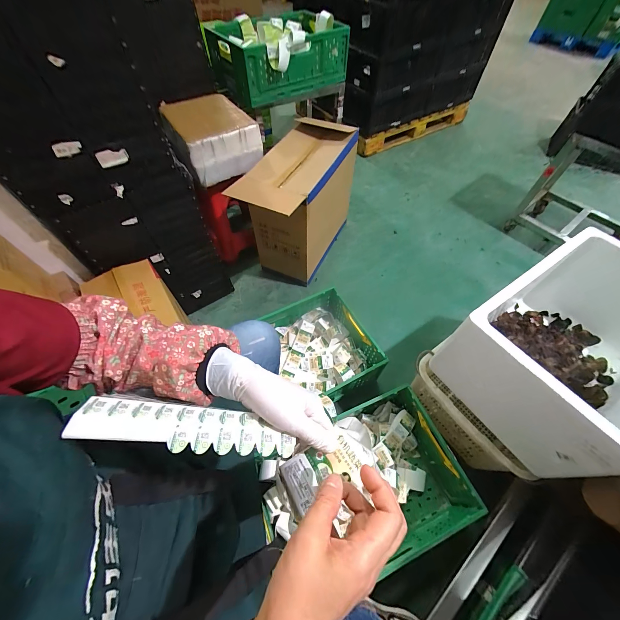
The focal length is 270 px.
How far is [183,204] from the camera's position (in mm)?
948

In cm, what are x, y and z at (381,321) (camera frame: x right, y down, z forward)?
(35.0, 5.4, 131.8)

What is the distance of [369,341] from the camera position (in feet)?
3.491

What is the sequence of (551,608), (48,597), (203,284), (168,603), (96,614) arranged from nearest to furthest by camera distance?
(48,597), (96,614), (168,603), (551,608), (203,284)

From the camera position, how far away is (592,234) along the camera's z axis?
0.785 metres

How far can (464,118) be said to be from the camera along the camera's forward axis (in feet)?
7.105

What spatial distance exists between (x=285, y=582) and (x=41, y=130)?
99.0 centimetres

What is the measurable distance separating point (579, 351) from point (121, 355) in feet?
4.046

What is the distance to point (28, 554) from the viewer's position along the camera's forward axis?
0.176 metres

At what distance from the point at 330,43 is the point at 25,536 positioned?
1760 millimetres

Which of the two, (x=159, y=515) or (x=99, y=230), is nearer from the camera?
(x=159, y=515)

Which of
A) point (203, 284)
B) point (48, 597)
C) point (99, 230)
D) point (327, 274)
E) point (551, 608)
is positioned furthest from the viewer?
point (327, 274)

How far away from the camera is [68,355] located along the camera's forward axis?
284 mm

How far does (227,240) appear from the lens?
1453 mm

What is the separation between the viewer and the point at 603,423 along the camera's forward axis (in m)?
0.519

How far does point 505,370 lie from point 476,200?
1442 millimetres

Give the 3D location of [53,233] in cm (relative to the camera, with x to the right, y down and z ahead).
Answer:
(-80.1, -23.8, 84.1)

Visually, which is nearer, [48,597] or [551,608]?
[48,597]

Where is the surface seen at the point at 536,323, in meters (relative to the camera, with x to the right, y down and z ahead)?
(0.790, 0.048, 0.938)

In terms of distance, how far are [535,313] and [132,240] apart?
1445 millimetres

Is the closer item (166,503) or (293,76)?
(166,503)

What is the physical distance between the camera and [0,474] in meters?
0.178

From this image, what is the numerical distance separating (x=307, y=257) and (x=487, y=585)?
1.199 metres
